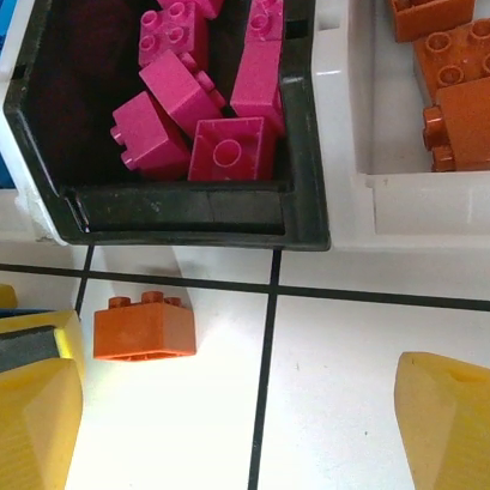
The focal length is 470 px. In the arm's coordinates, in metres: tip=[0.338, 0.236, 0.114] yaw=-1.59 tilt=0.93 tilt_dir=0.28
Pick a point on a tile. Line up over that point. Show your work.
Tile: pixel (332, 336)
Where the gripper would land: (332, 396)
Offset right in the image ≈ 0.003 m
Offset up in the image ≈ 0.022 m
Image right, in the arm's axes = (cos(yaw), sin(yaw)) = (cos(-1.59), sin(-1.59)) = (-0.019, -1.000)
Image up, in the arm's axes = (-sin(yaw), cos(yaw)) = (1.000, -0.019)
Move = offset right × image right + offset up × image up = 0.003 × (-0.019, -1.000) + 0.022 × (1.000, -0.019) = (0.022, -0.003) m
Target = tip + move = (0.338, 0.236) + (0.022, -0.003) = (0.360, 0.233) m
Distance to move = √(0.022² + (-0.003)²) = 0.022 m
Lined up before moving (within 0.02 m)? 0.022 ≥ 0.02, so no
